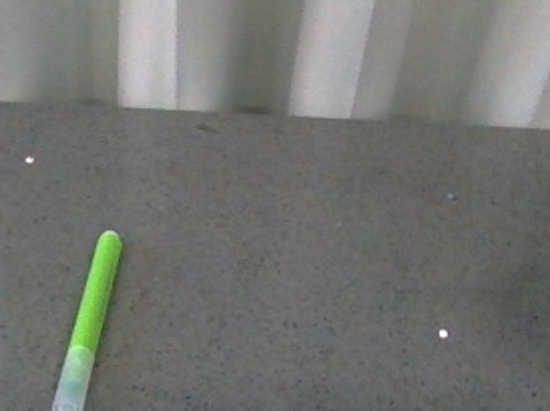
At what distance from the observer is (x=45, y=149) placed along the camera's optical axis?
1.980 ft

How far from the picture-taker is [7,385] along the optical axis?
427 millimetres

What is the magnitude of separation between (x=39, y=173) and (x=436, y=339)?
29.6 centimetres

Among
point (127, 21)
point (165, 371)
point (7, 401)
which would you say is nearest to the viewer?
point (7, 401)

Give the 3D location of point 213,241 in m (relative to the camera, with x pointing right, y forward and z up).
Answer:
(-0.042, 0.545, -0.024)

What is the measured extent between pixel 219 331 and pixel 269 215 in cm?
11.9

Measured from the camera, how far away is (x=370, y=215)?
591mm

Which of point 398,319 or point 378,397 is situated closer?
point 378,397

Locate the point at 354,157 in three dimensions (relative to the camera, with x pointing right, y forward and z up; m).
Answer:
(0.061, 0.651, 0.039)

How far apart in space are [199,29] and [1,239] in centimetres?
23.1

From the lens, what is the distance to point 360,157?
65.2cm

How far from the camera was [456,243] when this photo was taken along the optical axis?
577 mm

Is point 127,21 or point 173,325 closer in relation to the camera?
point 173,325

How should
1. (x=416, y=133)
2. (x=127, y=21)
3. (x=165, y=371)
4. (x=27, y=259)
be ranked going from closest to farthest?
(x=165, y=371), (x=27, y=259), (x=127, y=21), (x=416, y=133)

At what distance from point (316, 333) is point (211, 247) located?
3.67 inches

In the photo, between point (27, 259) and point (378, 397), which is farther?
point (27, 259)

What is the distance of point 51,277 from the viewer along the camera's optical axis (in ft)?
1.624

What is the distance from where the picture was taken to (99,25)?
661 millimetres

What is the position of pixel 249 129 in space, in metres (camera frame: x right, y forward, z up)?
(-0.021, 0.665, 0.063)

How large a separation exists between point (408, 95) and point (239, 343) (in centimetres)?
32.9

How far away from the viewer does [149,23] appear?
618 mm

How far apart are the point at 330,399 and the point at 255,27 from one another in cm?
33.1

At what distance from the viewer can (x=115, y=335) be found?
0.466 m
